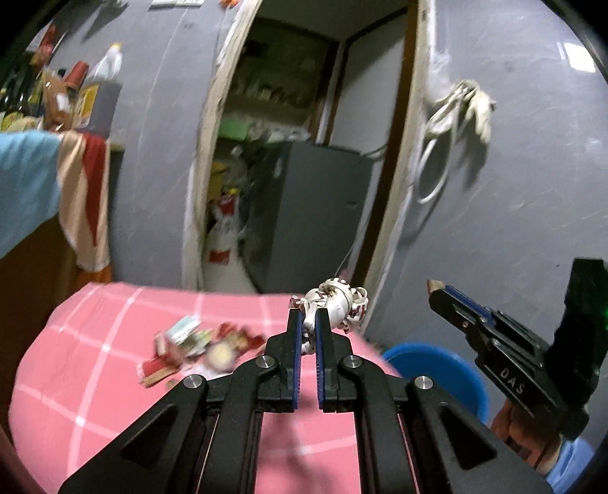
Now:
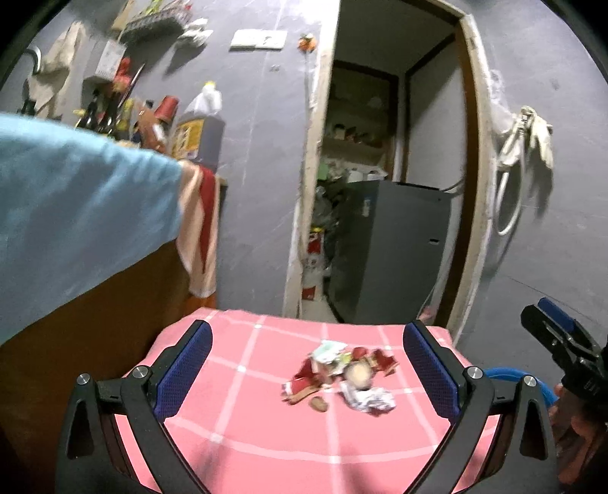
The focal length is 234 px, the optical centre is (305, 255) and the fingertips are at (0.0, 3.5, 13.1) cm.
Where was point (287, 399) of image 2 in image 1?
[142, 382]
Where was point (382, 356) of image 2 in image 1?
[248, 335]
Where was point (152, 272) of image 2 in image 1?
[44, 247]
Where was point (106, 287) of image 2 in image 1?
out of view
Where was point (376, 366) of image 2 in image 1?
[241, 346]
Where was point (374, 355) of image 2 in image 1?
[241, 332]
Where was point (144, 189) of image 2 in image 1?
[16, 173]
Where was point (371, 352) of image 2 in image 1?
[239, 328]
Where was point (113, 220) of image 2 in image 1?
out of view
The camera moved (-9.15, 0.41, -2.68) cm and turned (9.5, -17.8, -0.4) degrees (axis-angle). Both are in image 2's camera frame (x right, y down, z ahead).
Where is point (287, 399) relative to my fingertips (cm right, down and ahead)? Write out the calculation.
Same point in image 1: (142, 382)
Lens distortion: too large to triangulate
Depth: about 21.6 cm
Right of the camera: about -2.0 cm
Down from the camera: about 15.5 cm
Offset = (right, down, depth) - fingertips = (-2.0, 15.5, 21.6) - (0.0, 3.5, 13.1) = (-2.0, 12.0, 8.5) cm
Between the fingers? no
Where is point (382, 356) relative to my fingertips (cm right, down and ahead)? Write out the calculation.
Same point in image 1: (248, 335)
Lens distortion: too large to triangulate
Depth: about 28.5 cm
Right of the camera: about 10.5 cm
Down from the camera: about 13.7 cm
Offset = (right, down, depth) - fingertips = (10.5, 13.7, 28.5) - (0.0, 3.5, 13.1) = (10.5, 10.2, 15.4) cm
Between the fingers? no
